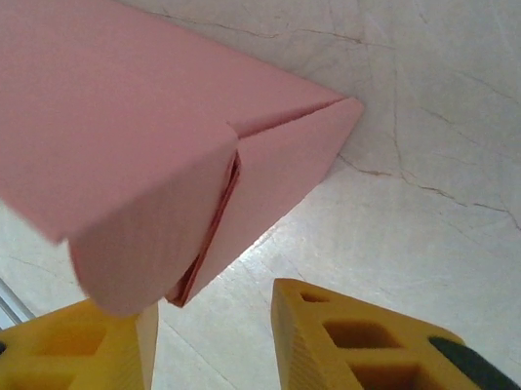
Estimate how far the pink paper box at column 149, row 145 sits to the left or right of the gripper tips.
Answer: It comes to 11 millimeters left.
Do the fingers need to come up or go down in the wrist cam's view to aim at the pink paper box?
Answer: Up from the camera's view.
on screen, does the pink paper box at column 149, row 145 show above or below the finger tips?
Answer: The pink paper box at column 149, row 145 appears above the finger tips in the photo.
